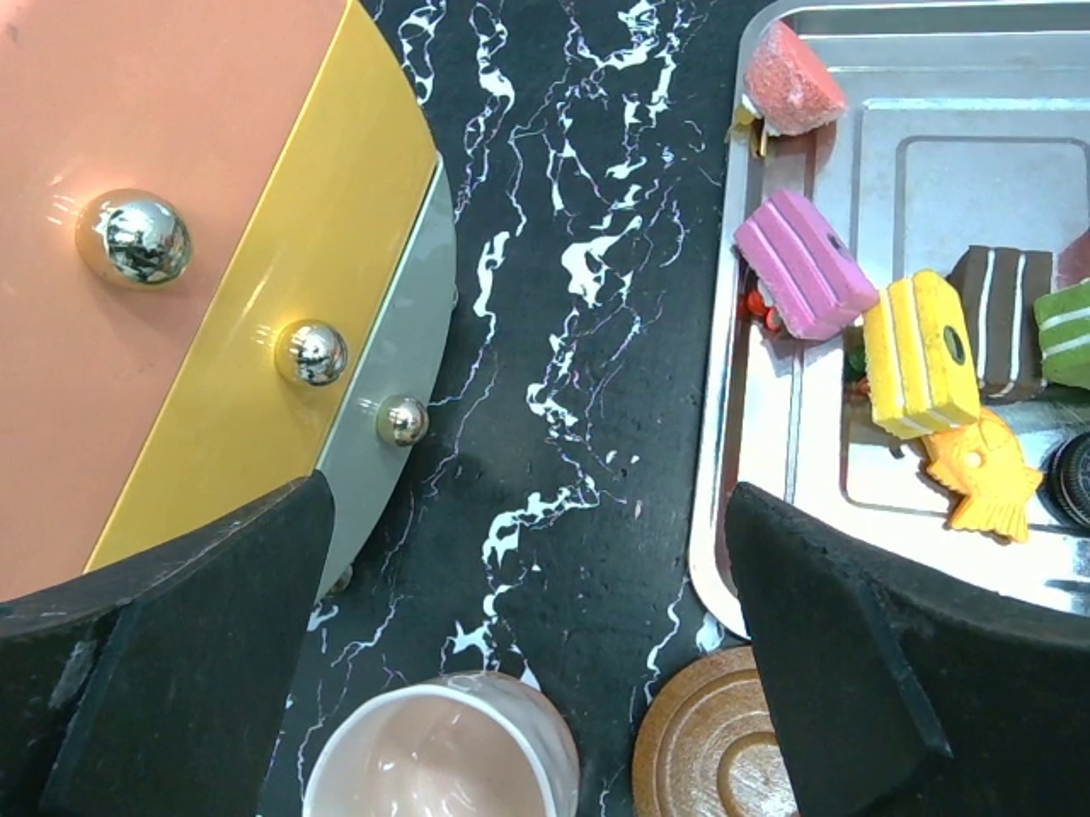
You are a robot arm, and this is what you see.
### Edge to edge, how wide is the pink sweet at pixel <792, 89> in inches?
2.0 inches

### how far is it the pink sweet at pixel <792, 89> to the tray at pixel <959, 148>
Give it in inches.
3.9 inches

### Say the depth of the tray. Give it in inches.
13.2 inches

